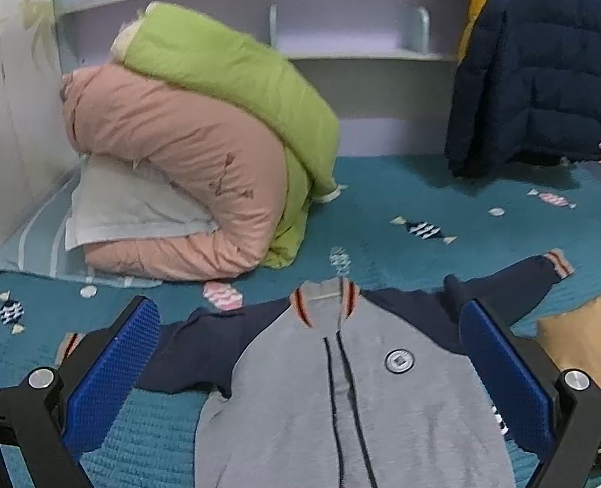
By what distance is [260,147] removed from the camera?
0.710m

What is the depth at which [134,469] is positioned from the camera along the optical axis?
0.444 meters

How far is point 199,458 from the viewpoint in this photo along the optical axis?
461 millimetres

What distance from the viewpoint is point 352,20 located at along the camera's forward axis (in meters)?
0.975

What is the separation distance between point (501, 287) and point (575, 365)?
27.7 centimetres

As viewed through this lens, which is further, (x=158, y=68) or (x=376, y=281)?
(x=376, y=281)

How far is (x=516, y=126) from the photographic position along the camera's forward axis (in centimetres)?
87.5

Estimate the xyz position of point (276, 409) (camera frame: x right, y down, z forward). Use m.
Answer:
(-0.038, 0.258, 0.539)

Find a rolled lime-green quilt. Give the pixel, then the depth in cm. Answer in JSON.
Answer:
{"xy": [232, 77], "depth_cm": 71.4}

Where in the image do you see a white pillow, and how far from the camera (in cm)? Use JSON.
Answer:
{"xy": [122, 211], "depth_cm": 72.1}

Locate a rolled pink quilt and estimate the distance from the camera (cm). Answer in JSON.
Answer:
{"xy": [183, 162], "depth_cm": 67.6}

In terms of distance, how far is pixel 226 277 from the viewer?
0.804 meters

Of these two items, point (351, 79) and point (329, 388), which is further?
point (351, 79)

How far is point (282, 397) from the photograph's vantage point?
558mm

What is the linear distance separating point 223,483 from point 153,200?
555 mm

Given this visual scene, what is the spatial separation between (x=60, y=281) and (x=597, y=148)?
4.985 ft

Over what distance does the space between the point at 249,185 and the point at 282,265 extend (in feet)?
0.701

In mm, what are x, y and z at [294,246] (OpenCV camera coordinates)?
(-14, 5, 849)

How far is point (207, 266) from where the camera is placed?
2.452 feet

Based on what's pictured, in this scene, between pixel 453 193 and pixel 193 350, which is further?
pixel 453 193
